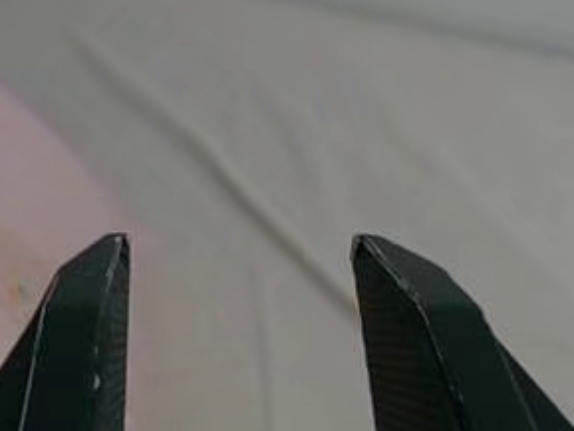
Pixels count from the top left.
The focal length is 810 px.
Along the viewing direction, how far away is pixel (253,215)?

0.631 m

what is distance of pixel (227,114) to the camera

0.724 m

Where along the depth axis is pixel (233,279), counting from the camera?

0.578 m

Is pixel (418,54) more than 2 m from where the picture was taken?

no

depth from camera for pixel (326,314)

0.573 m

